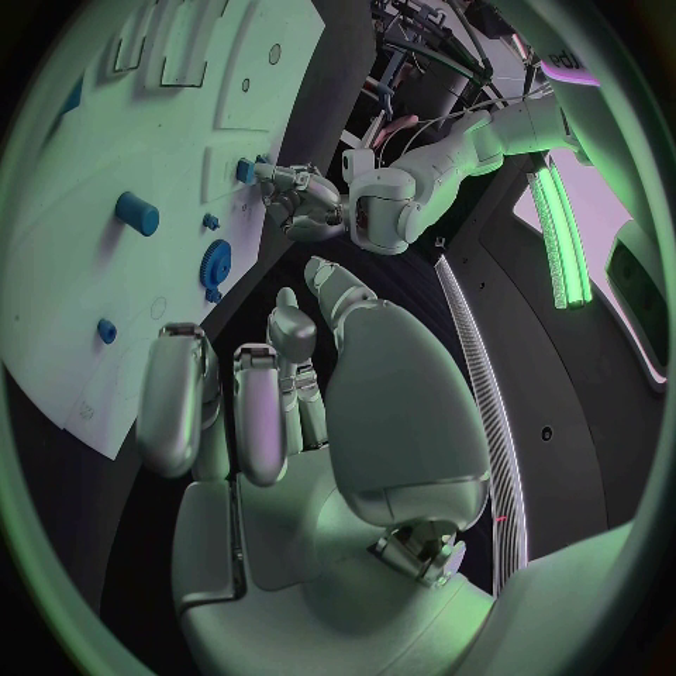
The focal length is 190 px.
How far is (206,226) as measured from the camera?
184mm

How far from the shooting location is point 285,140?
0.252 m

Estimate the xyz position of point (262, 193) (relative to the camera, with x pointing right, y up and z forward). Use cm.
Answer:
(-11.7, 19.1, 26.9)

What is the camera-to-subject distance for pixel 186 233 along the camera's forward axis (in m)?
0.160

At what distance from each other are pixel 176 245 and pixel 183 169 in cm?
6.6

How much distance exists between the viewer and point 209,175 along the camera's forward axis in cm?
14.4

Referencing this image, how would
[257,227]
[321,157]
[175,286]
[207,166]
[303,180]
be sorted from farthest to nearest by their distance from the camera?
[321,157]
[257,227]
[303,180]
[175,286]
[207,166]

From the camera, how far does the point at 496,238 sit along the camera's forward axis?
1.770 m

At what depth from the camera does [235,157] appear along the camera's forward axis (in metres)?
0.165

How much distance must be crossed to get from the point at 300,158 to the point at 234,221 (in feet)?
0.743

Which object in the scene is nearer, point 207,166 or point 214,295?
point 207,166

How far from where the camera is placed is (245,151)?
175 mm

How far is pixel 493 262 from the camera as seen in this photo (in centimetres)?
175.9

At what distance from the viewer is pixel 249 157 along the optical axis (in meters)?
0.188

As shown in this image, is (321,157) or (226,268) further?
(321,157)

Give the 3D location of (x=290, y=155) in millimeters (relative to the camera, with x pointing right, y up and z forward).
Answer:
(-84, 288, 305)

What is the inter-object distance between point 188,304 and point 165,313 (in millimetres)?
46

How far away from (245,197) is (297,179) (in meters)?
0.085

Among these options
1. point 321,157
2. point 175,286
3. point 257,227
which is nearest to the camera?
point 175,286

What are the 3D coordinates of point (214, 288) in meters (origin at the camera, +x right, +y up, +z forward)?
(-0.178, 0.059, 0.250)

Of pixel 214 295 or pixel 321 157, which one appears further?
pixel 321 157

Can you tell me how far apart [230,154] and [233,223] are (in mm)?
101

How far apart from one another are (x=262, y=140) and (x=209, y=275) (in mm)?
167
